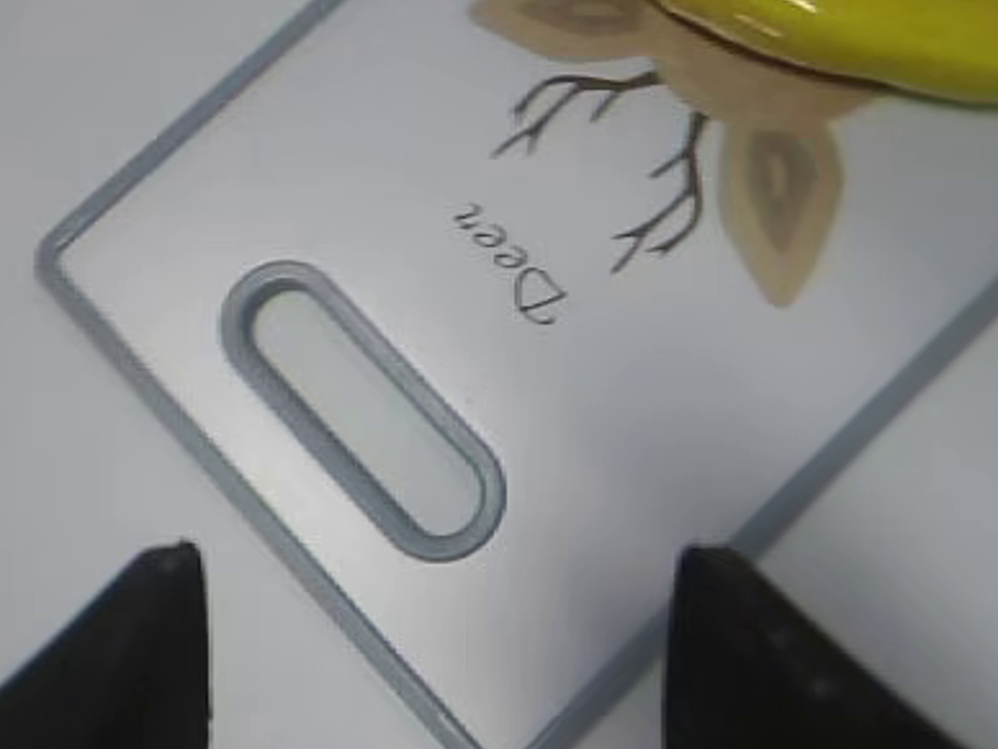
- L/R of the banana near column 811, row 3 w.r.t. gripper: right
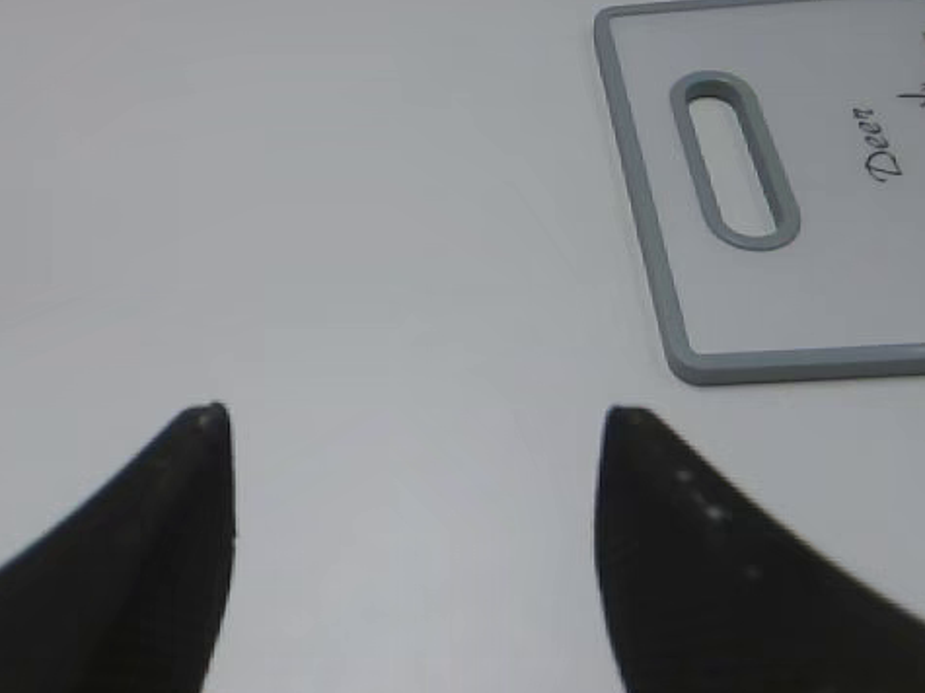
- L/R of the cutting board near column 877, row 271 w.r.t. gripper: right
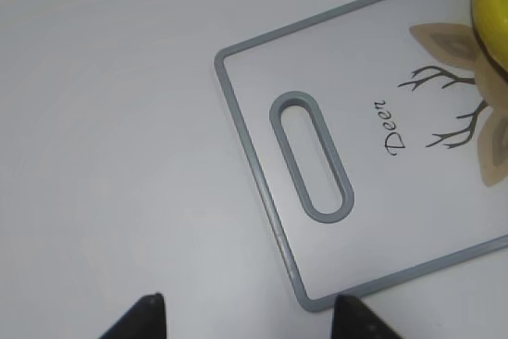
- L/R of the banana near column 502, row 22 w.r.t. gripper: right
